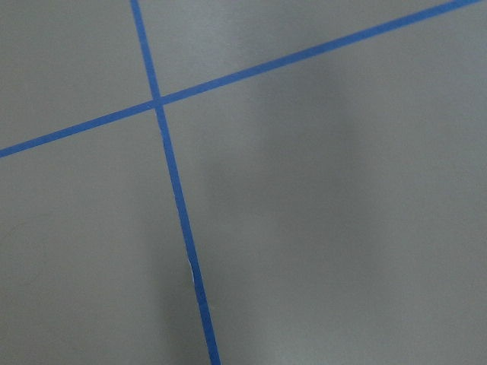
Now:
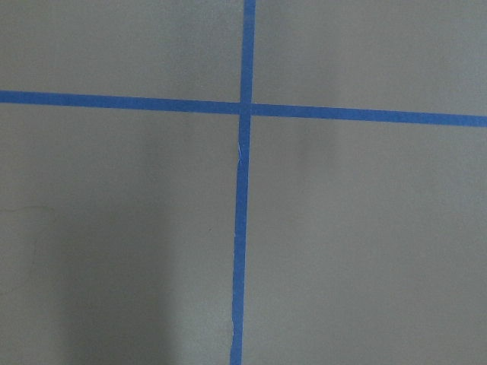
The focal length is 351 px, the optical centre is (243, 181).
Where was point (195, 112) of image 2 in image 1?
[126, 118]
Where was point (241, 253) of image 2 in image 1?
[184, 208]
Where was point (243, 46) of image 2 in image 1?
[148, 62]
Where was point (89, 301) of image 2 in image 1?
[85, 274]
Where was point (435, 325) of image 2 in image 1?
[368, 223]
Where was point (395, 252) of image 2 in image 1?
[309, 172]
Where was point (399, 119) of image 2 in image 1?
[278, 68]
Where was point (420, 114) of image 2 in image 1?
[294, 58]
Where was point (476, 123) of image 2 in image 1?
[345, 47]
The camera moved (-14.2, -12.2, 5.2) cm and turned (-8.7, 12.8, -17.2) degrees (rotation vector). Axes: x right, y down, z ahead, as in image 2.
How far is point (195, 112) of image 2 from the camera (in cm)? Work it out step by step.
Match in image 1: (126, 118)
Lens distortion: small
With the camera's turn undone = (126, 118) rotated by (8.7, -12.8, 17.2) degrees = (60, 1)
Shift in x = 60 - 195 = -135 px
Pixels from centre = 60 - 243 = -183 px
Depth = (focal length · move right - pixels from centre · move ahead) / shift = (351 · (-14.2) - (-183) · 5.2) / (-135) = (-4984.2 - (-951.6)) / (-135) = -4032.6 / (-135) = 29.9 cm
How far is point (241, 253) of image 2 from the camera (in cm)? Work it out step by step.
Match in image 1: (184, 208)
Lens distortion: small
With the camera's turn undone = (184, 208) rotated by (8.7, -12.8, 17.2) degrees = (102, 123)
Shift in x = 102 - 241 = -139 px
Pixels from centre = 102 - 243 = -141 px
Depth = (focal length · move right - pixels from centre · move ahead) / shift = (351 · (-14.2) - (-141) · 5.2) / (-139) = (-4984.2 - (-733.2)) / (-139) = -4251 / (-139) = 30.6 cm
